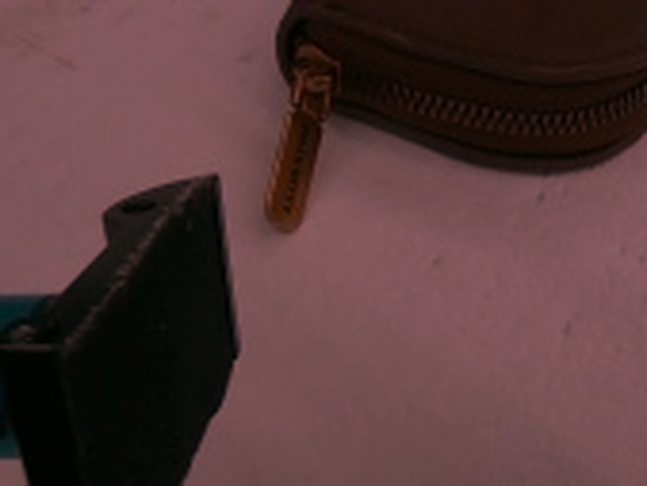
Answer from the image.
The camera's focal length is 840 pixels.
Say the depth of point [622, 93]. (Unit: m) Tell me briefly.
Measured from the camera, point [622, 93] is 0.163 m away.
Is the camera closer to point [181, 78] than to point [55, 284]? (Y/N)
N
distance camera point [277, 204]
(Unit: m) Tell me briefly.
Point [277, 204] sits 0.167 m from the camera.
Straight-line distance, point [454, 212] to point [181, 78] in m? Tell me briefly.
The actual distance between point [454, 212] and point [181, 78] is close to 0.074 m.
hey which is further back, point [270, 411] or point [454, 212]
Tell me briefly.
When point [270, 411] and point [454, 212] are compared by camera distance, the farther is point [454, 212].
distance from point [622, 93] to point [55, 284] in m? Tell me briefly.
Point [55, 284] lies at a distance from point [622, 93] of about 0.117 m.
